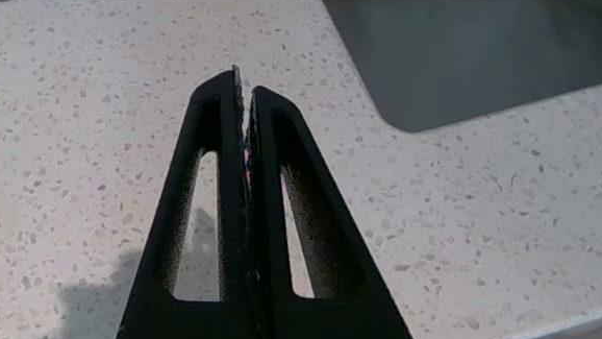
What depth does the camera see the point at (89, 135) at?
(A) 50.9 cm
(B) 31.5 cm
B

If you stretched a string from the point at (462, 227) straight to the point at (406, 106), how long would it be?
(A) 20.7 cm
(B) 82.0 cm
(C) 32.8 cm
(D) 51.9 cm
C

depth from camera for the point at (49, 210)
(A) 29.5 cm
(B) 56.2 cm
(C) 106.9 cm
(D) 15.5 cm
A

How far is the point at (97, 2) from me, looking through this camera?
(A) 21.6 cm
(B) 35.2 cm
B

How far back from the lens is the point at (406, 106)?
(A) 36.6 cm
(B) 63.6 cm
B

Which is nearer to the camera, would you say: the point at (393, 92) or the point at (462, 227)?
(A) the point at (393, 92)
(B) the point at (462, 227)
B

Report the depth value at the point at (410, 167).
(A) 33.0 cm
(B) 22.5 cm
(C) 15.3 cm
A

